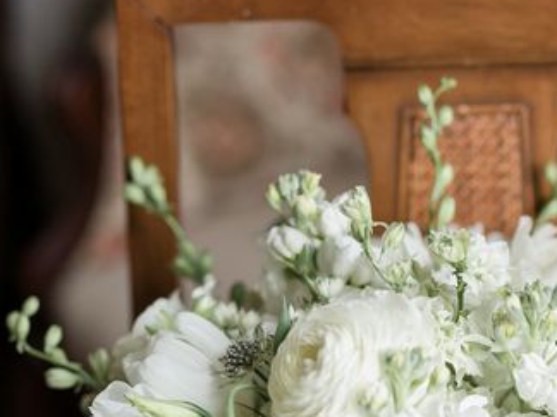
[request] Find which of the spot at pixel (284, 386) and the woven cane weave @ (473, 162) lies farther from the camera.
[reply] The woven cane weave @ (473, 162).
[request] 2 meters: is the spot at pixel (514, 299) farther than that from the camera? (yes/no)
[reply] No.
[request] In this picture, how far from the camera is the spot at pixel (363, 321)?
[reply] 87.9 centimeters.
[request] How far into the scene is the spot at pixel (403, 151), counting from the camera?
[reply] 115.4 centimeters.
